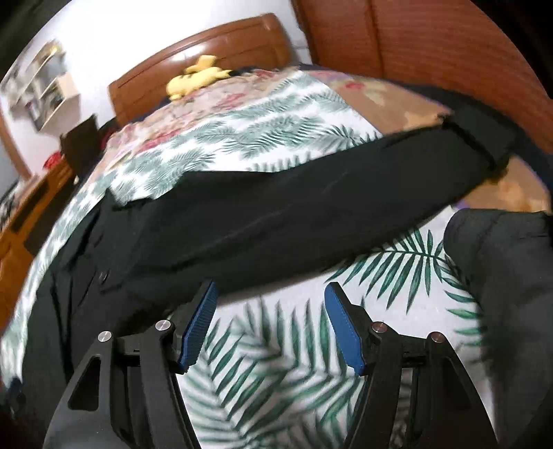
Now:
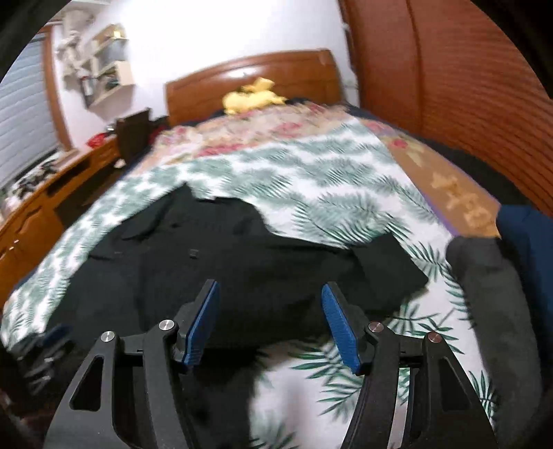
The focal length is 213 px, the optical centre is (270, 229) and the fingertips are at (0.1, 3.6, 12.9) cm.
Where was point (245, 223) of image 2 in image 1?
[156, 219]
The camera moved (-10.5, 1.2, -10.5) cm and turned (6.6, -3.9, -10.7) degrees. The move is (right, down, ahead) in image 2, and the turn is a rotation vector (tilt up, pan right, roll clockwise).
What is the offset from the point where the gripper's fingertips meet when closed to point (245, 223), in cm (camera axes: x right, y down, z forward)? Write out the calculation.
In image 1: (156, 219)
Lens distortion: too large to triangulate
Estimated depth ≈ 36.8 cm
Right of the camera = (x - centre x) * depth / focal length = (245 - 270) * 36.8 / 213 = -4.3 cm
Down from the camera = (y - centre y) * depth / focal length = (223 - 229) * 36.8 / 213 = -1.0 cm
Offset = (right, down, depth) - fingertips = (-4.3, -1.0, 36.8) - (0.1, 3.6, 12.9) = (-4.4, -4.6, 23.9) cm
Is that point where the fingertips would close? no
